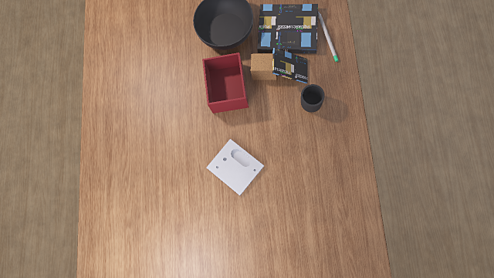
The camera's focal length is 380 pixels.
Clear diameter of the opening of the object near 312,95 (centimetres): 5
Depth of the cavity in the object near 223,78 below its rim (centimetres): 6
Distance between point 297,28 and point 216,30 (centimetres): 21
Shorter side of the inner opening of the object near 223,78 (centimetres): 8
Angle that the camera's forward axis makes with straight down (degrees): 15
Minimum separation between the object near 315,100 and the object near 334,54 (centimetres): 9
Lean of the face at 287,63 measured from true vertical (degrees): 53
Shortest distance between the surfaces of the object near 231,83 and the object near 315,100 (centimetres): 13
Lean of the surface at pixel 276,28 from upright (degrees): 90
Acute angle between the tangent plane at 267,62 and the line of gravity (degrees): 90
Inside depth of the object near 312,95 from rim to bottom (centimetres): 4
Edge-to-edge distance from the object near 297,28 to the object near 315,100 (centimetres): 10
